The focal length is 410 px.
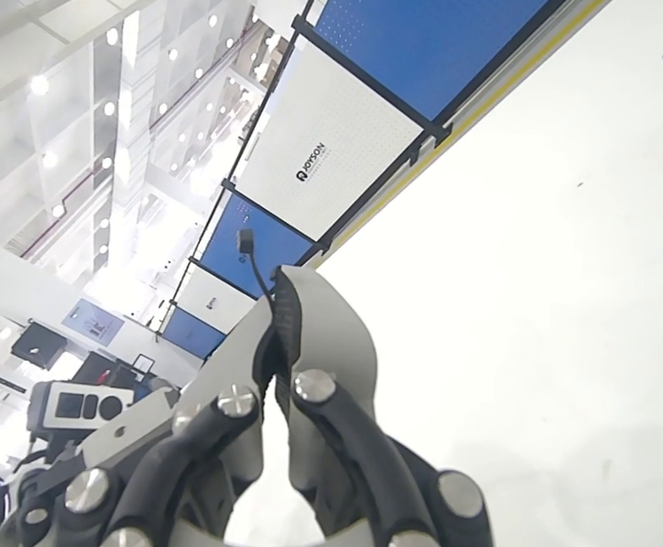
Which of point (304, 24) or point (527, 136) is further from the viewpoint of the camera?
point (304, 24)

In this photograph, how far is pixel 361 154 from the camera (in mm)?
2673

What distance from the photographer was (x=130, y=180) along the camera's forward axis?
7496mm

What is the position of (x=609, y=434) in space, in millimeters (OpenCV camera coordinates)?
(109, 65, 161)

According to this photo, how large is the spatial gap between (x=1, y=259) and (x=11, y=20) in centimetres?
352.4

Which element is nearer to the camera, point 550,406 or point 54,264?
point 550,406

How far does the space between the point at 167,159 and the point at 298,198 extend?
6.001m

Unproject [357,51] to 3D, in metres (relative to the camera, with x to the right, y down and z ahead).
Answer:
(0.130, -1.219, 2.225)

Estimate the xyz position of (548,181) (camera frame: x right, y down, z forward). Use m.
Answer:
(0.151, -0.064, 0.296)

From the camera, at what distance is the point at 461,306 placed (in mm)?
294

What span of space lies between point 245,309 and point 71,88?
5598 mm

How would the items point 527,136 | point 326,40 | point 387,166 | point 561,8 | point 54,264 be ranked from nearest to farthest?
point 527,136 → point 561,8 → point 326,40 → point 387,166 → point 54,264

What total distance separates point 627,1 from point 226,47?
9.684 meters

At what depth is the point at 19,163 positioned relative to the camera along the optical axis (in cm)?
616.8

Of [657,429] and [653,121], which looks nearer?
[657,429]

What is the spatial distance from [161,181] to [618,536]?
342.01 inches

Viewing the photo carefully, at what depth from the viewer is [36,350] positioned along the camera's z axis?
4.554m

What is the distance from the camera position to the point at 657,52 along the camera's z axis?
279mm

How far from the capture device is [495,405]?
0.705ft

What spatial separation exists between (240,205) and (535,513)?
3.198 m

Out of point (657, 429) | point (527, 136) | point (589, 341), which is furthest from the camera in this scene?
point (527, 136)

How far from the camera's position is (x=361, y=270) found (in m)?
0.518

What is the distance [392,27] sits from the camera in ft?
6.937
